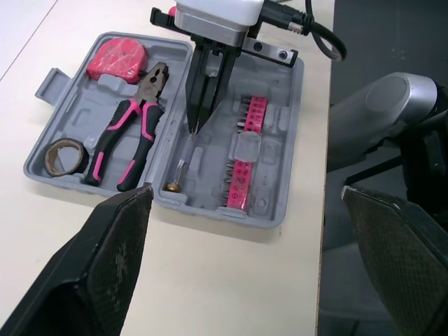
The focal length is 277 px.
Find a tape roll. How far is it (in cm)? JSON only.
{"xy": [64, 156], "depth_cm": 27.1}
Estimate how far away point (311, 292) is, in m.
0.224
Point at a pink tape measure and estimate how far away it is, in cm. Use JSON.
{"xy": [117, 59], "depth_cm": 31.1}
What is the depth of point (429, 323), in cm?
6.1
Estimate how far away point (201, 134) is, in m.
0.276
